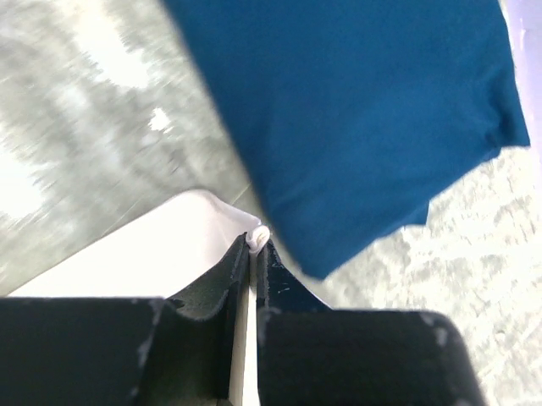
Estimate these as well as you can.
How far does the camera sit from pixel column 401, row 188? 22.3 centimeters
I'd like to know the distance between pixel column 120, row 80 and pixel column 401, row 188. 18.2 centimeters
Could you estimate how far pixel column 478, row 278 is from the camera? 33.4 centimeters
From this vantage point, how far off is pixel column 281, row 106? 17.4 centimeters
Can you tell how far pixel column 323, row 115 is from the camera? 18.3 centimeters
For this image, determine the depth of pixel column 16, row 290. 17.6 centimeters
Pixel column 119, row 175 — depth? 18.1 centimeters
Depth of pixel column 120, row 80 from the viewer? 16.9 centimeters
